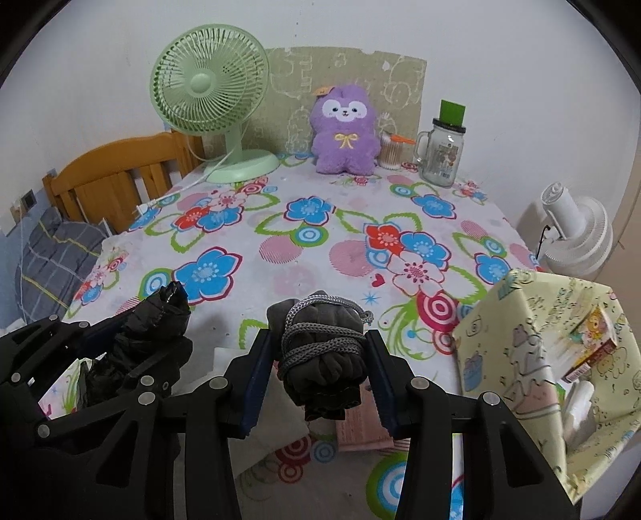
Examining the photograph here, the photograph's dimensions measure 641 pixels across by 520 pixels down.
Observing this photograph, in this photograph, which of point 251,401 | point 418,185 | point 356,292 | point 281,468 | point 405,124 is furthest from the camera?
point 405,124

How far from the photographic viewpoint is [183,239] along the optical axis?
0.314 m

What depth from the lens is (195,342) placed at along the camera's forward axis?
0.203 meters

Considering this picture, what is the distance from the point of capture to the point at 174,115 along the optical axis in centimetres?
30.9

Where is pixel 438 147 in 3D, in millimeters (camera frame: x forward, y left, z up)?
(408, -243, 256)

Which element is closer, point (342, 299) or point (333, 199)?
point (342, 299)

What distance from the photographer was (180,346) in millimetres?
123

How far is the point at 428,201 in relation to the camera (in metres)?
0.399

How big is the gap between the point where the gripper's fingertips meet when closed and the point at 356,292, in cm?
12.6

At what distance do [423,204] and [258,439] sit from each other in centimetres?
41.1

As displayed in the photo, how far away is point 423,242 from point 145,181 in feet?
2.582

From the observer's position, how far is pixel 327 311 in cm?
11.8

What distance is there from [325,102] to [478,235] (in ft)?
1.291

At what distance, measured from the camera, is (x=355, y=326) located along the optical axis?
11.4 cm

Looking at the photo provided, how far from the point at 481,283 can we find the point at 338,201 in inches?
9.74

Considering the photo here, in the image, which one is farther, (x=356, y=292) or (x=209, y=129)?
(x=209, y=129)

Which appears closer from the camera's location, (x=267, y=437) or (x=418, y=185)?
(x=267, y=437)

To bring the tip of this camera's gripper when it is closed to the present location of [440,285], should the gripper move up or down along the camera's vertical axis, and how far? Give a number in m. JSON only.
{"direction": "up", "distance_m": 0.024}

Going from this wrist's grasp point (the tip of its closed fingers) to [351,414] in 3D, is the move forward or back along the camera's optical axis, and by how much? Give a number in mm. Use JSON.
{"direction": "forward", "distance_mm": 25}

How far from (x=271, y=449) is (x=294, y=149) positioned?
0.619 metres

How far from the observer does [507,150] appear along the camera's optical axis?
1.559 feet

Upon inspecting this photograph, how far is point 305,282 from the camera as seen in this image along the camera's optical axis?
0.258 metres

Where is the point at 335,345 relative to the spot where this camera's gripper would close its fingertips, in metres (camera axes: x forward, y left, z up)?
(-0.029, -0.006, 0.007)

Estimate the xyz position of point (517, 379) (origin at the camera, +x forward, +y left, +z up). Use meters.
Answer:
(0.098, -0.114, -0.061)

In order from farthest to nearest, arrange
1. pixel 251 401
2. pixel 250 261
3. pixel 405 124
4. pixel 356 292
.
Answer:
pixel 405 124 → pixel 250 261 → pixel 356 292 → pixel 251 401

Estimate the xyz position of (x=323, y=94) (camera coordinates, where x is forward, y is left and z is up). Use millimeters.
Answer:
(425, -11, 385)

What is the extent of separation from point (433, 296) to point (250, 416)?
0.749 ft
